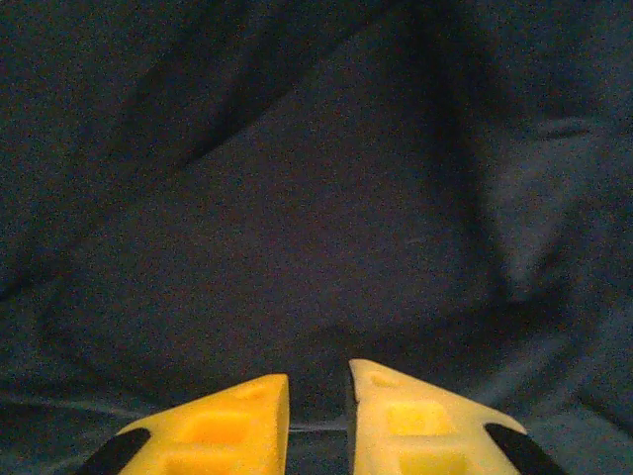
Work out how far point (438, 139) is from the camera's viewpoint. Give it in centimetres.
15 cm
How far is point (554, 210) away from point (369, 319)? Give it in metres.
0.09 m
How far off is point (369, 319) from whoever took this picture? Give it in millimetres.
166 mm
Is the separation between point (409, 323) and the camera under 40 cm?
Yep
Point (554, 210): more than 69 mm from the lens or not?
Yep
